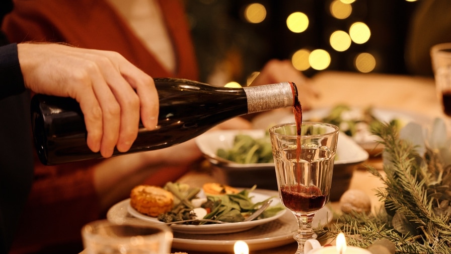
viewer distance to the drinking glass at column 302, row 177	103.8 centimeters.
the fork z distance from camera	111.5 centimeters.
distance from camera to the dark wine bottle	110.0 centimeters.
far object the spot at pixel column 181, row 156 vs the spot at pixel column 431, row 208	The spot at pixel column 181, row 156.
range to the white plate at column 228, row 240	108.6 centimeters.
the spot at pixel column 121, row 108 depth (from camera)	101.0 centimeters.
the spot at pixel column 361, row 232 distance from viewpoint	104.9 centimeters.
